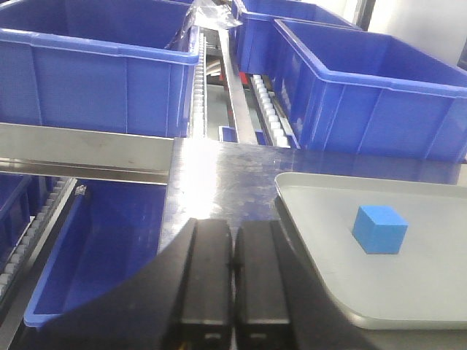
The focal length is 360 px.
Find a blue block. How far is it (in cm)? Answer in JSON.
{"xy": [380, 228], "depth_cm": 34.9}
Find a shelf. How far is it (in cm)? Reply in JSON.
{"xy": [87, 149], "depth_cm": 58.9}
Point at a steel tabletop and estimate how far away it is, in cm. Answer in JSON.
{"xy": [219, 181], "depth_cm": 46.5}
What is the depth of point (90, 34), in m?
0.886
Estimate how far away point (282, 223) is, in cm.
40.5
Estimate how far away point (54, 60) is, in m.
0.522
